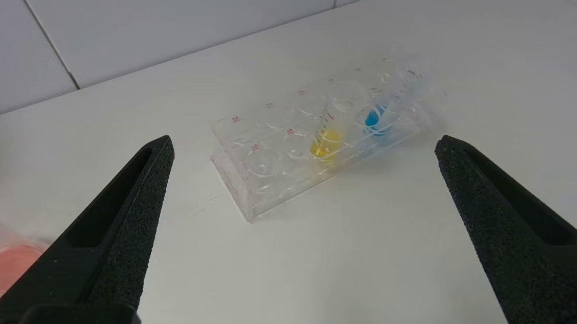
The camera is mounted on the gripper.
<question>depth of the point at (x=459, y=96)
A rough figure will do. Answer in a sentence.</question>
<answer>The point at (x=459, y=96) appears at a camera distance of 0.46 metres.</answer>
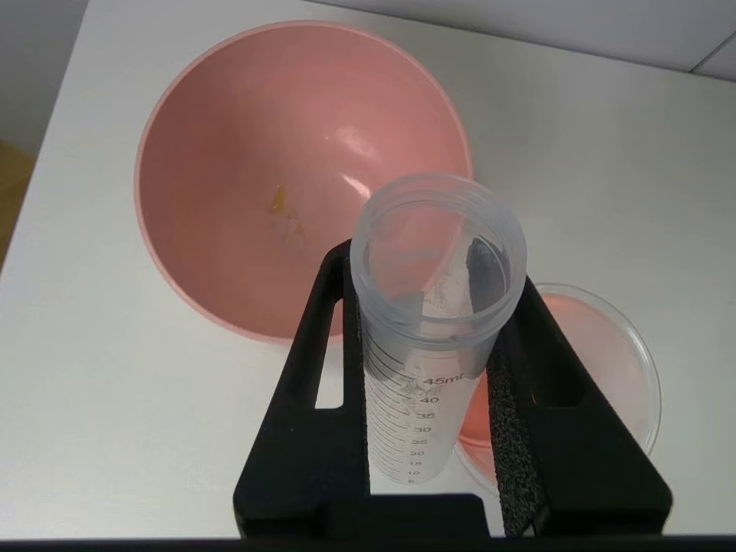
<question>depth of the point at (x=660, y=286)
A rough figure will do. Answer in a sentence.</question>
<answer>The point at (x=660, y=286) appears at a camera distance of 0.29 metres.</answer>
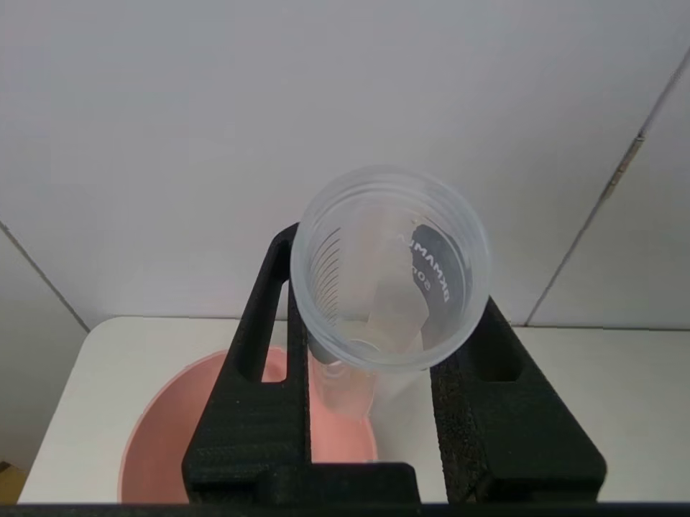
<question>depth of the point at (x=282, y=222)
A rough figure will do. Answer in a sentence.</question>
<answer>The point at (x=282, y=222) appears at a camera distance of 0.31 metres.</answer>
